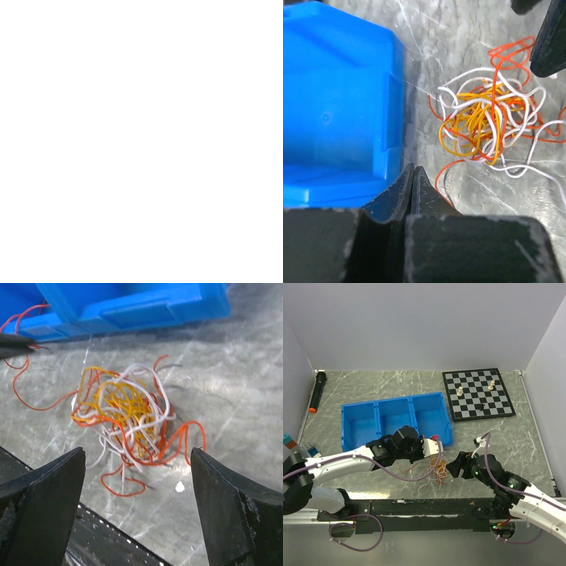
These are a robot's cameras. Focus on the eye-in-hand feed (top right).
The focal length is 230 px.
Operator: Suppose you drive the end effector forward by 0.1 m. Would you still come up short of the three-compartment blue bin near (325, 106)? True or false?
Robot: true
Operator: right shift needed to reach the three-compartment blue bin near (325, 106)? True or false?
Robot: false
